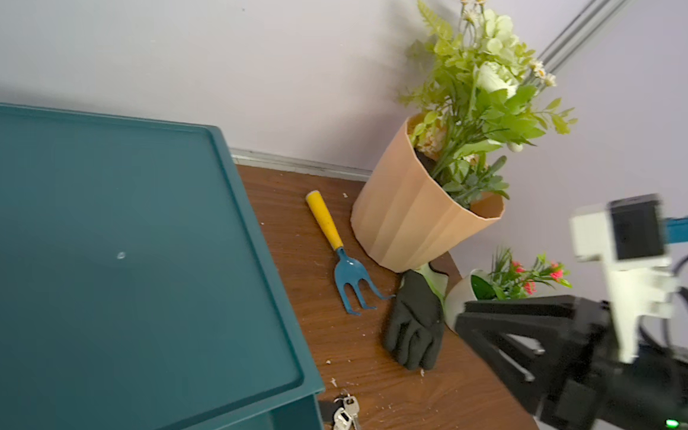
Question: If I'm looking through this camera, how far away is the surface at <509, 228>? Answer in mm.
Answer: Around 764 mm.

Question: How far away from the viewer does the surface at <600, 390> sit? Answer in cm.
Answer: 24.2 cm, roughly.

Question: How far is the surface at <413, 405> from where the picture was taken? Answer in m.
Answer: 0.547 m.

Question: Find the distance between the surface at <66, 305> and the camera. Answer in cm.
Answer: The camera is 18.4 cm from the surface at <66, 305>.

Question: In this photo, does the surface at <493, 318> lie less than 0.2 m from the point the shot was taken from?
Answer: No.

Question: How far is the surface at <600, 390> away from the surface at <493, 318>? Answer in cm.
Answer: ~7.7 cm

